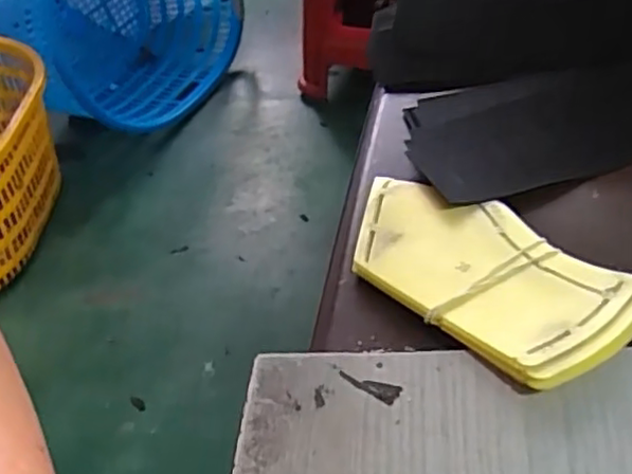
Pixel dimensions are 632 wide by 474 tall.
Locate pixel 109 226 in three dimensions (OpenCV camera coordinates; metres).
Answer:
(-0.457, -0.022, 1.608)

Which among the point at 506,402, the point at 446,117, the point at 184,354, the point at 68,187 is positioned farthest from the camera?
the point at 68,187

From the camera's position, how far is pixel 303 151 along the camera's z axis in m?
1.624

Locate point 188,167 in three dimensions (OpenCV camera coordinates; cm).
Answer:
(-30.1, -16.4, 171.1)

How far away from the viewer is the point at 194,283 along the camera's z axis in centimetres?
141.7

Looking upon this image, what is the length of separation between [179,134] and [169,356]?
0.686 metres

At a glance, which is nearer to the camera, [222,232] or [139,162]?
[222,232]

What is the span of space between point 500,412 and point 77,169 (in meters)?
1.622

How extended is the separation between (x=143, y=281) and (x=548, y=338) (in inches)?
48.57

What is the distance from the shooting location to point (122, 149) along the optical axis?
1811mm

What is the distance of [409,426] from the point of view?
279mm

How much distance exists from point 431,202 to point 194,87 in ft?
5.143

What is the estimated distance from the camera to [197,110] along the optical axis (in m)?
1.819

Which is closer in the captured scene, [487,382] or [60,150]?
[487,382]

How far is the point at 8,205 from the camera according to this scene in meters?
1.392

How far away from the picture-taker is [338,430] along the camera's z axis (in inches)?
11.01

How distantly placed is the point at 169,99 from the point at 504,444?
1.724 meters

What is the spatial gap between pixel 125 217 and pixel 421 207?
134.1 cm

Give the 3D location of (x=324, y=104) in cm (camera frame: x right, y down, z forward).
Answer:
(2.1, -32.9, 177.7)

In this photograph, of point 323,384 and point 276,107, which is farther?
point 276,107

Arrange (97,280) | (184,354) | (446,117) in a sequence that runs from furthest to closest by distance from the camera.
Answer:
1. (97,280)
2. (184,354)
3. (446,117)

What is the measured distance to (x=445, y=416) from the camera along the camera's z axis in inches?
11.00

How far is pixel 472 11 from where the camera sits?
0.489 metres
